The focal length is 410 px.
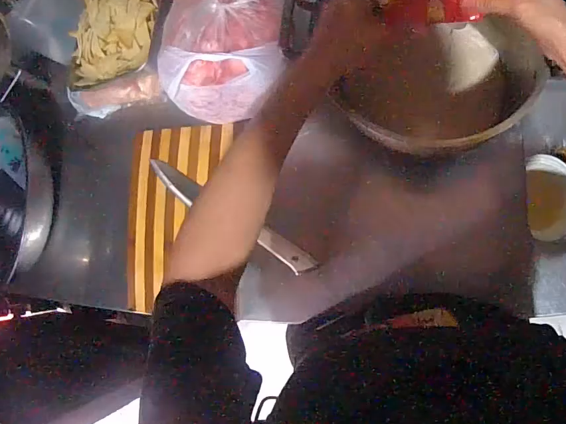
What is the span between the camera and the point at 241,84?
0.492 meters

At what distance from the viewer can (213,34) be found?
1.482 ft

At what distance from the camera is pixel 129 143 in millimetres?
702

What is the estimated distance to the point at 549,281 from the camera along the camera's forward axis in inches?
18.89

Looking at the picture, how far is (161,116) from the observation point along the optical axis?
663 millimetres

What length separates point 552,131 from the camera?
2.632 feet

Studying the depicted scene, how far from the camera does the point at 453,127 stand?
524 millimetres

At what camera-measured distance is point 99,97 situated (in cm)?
68.3
